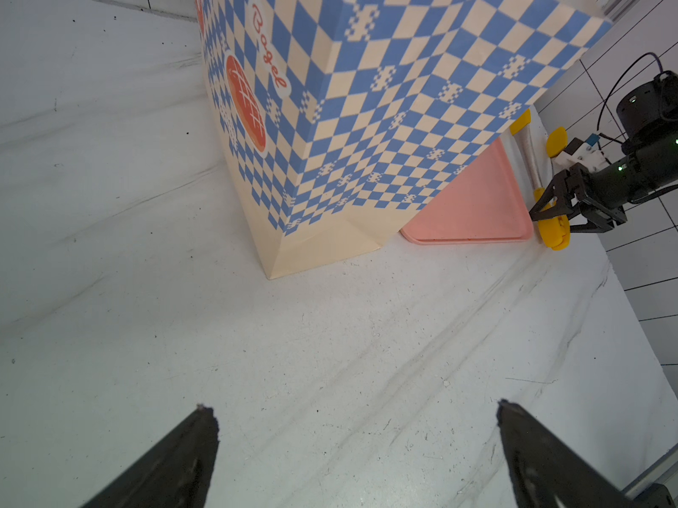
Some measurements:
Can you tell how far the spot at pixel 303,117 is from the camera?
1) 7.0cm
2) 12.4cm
2
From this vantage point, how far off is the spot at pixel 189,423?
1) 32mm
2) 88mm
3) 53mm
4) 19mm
2
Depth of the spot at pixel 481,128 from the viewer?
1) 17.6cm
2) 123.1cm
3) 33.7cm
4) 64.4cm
1
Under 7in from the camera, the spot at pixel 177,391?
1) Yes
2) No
2
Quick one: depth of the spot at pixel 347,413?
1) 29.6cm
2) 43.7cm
1
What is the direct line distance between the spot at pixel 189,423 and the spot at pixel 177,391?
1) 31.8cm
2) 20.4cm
2
